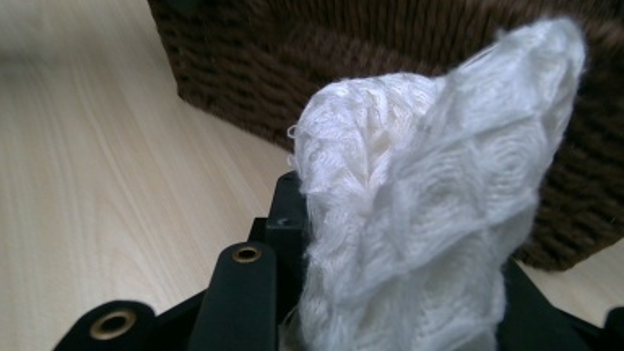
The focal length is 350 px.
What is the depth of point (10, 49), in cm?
29.0
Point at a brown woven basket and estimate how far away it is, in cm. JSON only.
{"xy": [283, 34], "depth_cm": 16.2}
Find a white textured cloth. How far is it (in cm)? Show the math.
Pixel: (421, 160)
Endpoints: (303, 193), (535, 193)
Apparent size = 535 - 303 = 232 px
Physical size ≈ 4.5 cm
Distance = focal length · physical size / apparent size = 350 · 4.5 / 232 = 6.8 cm
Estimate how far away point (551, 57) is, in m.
0.061
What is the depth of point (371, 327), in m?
0.061
